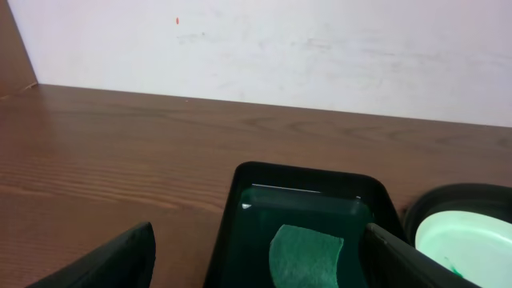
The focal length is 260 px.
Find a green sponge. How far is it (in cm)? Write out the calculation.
Location: (305, 249)
Edge pixels: (269, 254), (336, 263)
Span in the image = √((336 - 269)² + (263 - 254)²) = 68 px
True span ≈ 6.2 cm
Distance from the camera = focal length × true span / span in the image = 260 × 6.2 / 68 = 23.7 cm
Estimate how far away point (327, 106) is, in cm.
61.5
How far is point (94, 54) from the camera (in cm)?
59.4
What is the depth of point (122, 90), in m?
0.633
